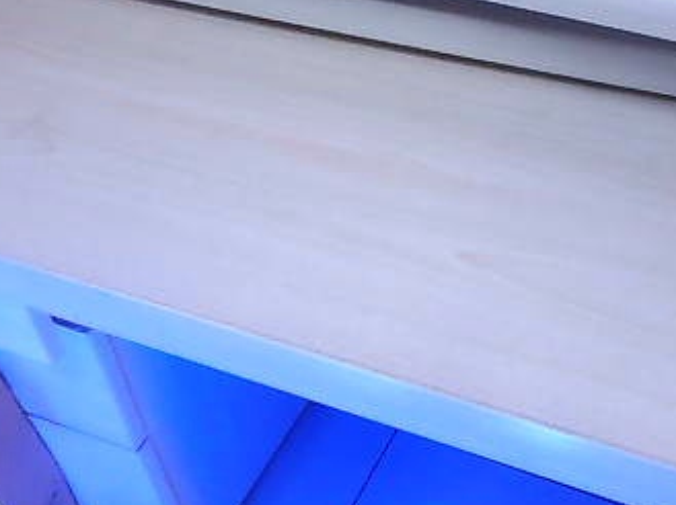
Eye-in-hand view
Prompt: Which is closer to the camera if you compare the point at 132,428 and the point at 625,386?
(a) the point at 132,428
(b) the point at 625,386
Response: (b)

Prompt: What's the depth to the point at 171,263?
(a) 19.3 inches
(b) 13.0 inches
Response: (b)

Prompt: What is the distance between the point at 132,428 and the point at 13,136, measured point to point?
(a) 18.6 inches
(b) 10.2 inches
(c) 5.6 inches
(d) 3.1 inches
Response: (a)

